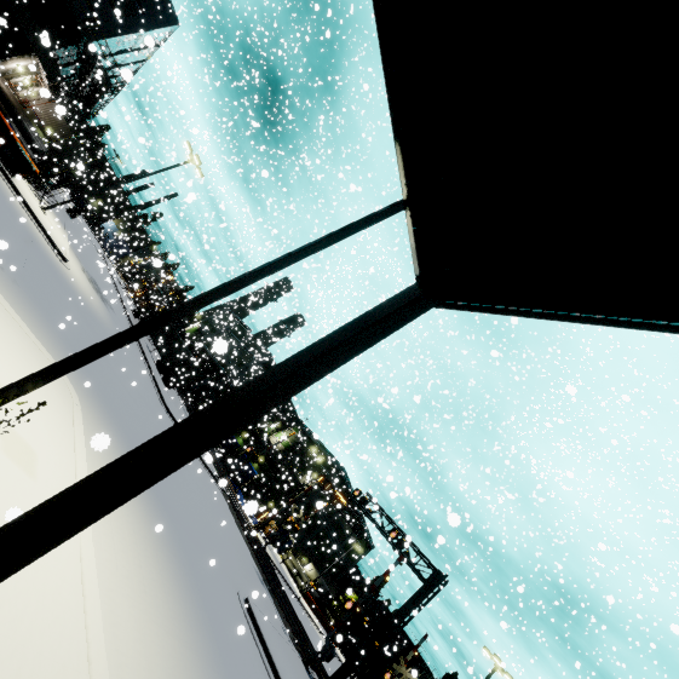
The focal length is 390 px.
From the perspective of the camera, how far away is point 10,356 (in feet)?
24.3

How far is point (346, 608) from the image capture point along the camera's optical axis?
2211 cm

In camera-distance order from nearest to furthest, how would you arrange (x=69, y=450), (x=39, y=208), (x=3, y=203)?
(x=69, y=450)
(x=3, y=203)
(x=39, y=208)

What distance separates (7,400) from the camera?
17.3 feet

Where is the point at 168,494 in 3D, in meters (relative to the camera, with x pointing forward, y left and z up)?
(14.72, 6.36, -5.77)

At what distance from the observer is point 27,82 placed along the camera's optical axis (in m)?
34.9

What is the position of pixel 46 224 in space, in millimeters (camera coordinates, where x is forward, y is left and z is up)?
(22228, 16677, 6580)

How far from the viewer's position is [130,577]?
7.70 meters

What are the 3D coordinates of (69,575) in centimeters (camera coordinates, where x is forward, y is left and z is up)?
(526, 356, -311)

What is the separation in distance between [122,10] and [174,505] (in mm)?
34957

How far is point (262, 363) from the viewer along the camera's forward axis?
66115 millimetres

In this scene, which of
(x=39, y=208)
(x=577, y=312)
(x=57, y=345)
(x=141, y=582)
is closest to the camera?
(x=577, y=312)

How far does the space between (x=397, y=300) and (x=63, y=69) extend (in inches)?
1883

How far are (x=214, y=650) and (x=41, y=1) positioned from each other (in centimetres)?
3858

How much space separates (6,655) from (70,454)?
4467 mm

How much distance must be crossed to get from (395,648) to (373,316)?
15190mm

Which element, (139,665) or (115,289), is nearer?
(139,665)

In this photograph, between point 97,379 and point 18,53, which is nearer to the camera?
point 97,379

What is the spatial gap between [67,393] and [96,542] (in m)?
3.77

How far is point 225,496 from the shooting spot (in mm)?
33454

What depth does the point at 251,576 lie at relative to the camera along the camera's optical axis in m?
22.6

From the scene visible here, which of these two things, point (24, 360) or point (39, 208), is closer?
point (24, 360)

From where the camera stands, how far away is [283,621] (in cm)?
2464
